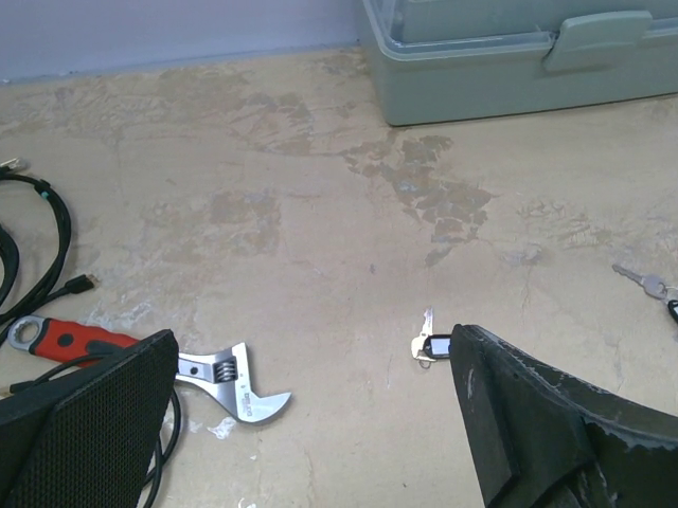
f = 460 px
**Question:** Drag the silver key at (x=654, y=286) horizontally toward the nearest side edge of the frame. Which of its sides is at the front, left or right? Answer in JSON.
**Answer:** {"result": "right"}

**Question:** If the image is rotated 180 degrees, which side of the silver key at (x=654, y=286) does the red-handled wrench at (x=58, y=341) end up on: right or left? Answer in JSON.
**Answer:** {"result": "right"}

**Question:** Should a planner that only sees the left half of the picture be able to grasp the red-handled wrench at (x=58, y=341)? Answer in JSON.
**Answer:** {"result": "yes"}

